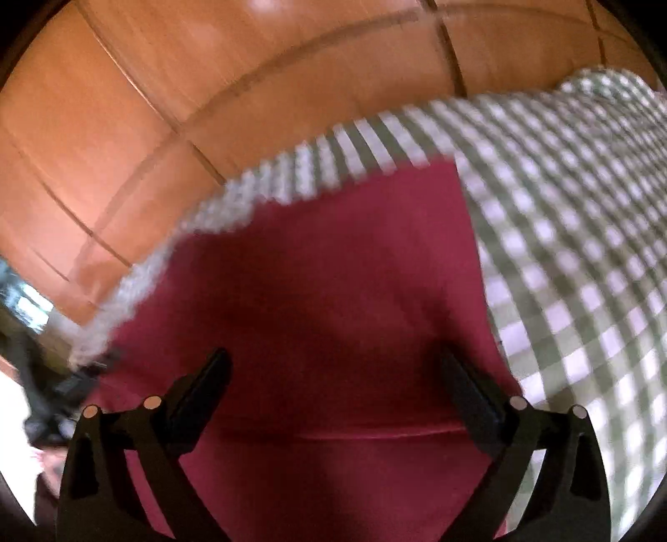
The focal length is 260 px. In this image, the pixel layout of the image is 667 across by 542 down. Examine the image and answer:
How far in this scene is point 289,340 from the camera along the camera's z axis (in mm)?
148

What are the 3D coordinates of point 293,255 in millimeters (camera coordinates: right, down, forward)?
(-27, -17, 175)

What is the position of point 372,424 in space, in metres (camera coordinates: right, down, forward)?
(0.018, 0.068, 0.107)

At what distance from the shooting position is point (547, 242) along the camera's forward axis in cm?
11.9

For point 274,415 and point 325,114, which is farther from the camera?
point 325,114

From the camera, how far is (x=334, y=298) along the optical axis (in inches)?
5.81

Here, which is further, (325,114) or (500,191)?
(325,114)

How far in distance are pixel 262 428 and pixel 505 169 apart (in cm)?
24.6

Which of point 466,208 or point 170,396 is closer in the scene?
point 170,396

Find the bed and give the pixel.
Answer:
(584, 250)

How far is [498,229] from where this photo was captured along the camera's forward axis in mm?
139

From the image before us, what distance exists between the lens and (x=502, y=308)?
0.12m

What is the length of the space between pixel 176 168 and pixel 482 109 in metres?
0.44

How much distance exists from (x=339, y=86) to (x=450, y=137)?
0.575 ft

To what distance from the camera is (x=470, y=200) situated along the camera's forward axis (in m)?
0.16

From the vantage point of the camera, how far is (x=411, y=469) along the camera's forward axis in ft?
0.29

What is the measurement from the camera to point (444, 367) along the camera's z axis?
100 mm
